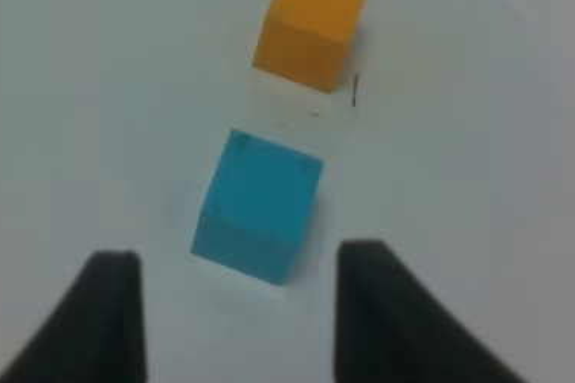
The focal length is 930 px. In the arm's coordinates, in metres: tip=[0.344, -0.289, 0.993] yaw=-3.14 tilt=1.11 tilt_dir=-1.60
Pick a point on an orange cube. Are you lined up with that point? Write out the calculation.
Orange cube: pixel (311, 22)
Going straight down, the gripper lands: below the image
Error right in the image ≈ 0.072 m
Error up in the image ≈ 0.230 m
Image right, in the arm's axes = (cos(yaw), sin(yaw)) = (cos(-3.14), sin(-3.14)) = (-1.000, -0.002)
Image up, in the arm's axes = (-sin(yaw), cos(yaw)) = (0.002, -1.000)
Move = error right × image right + error up × image up = 0.072 × (-1.000, -0.002) + 0.230 × (0.002, -1.000) = (-0.072, -0.230) m
Goal = tip + move = (0.344, -0.289) + (-0.072, -0.230) = (0.272, -0.519) m
Distance to move = √((-0.072)² + (-0.230)²) = 0.241 m
Lined up (within 0.02 m)? 0.241 ≥ 0.02, so no
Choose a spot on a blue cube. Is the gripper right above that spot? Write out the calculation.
Blue cube: pixel (258, 203)
Going straight down, the gripper lands: below the image
Error right in the image ≈ 0.044 m
Error up in the image ≈ 0.137 m
Image right, in the arm's axes = (cos(yaw), sin(yaw)) = (cos(-3.14), sin(-3.14)) = (-1.000, -0.002)
Image up, in the arm's axes = (-sin(yaw), cos(yaw)) = (0.002, -1.000)
Move = error right × image right + error up × image up = 0.044 × (-1.000, -0.002) + 0.137 × (0.002, -1.000) = (-0.044, -0.137) m
Goal = tip + move = (0.344, -0.289) + (-0.044, -0.137) = (0.300, -0.426) m
Distance to move = √((-0.044)² + (-0.137)²) = 0.144 m
Lined up (within 0.02 m)? 0.144 ≥ 0.02, so no
